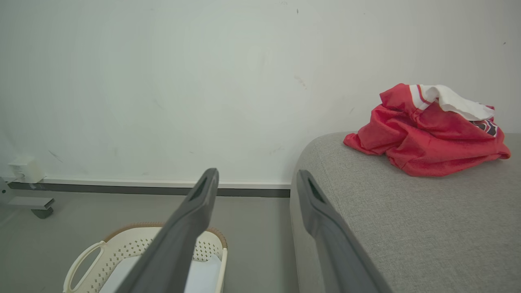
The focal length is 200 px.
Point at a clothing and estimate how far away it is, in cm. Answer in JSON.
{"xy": [434, 143], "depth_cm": 26.6}
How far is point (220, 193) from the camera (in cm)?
79.0
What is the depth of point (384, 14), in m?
0.46
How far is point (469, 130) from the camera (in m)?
0.26
